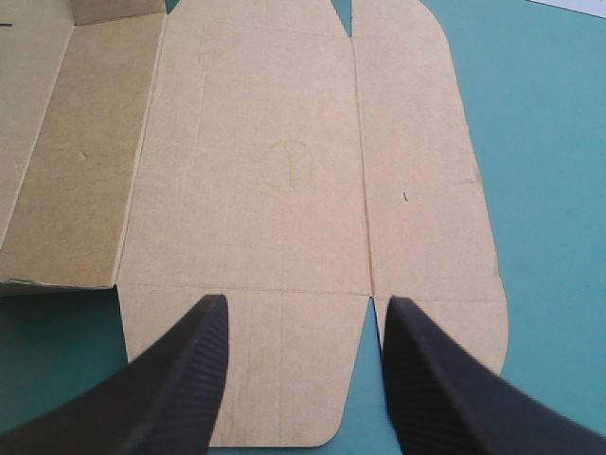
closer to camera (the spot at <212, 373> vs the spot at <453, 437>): the spot at <453, 437>
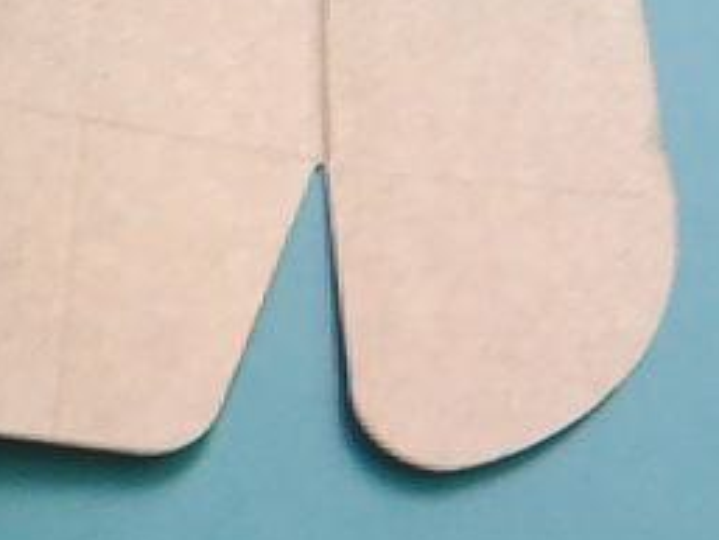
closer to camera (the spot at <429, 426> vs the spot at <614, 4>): the spot at <429, 426>
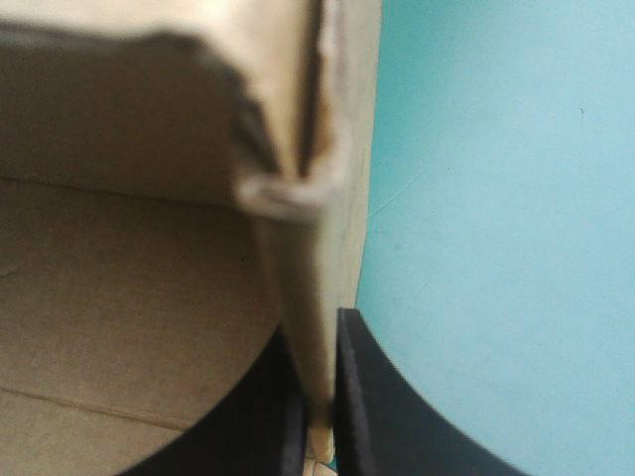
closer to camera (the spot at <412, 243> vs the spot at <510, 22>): the spot at <412, 243>
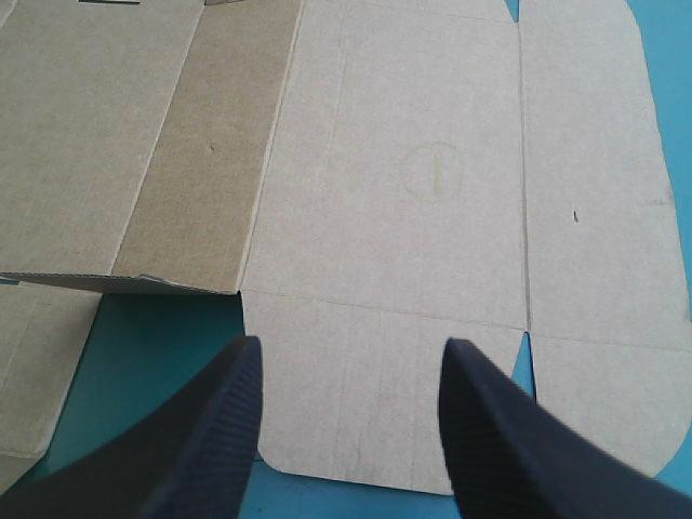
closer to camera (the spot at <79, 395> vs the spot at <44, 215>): the spot at <79, 395>
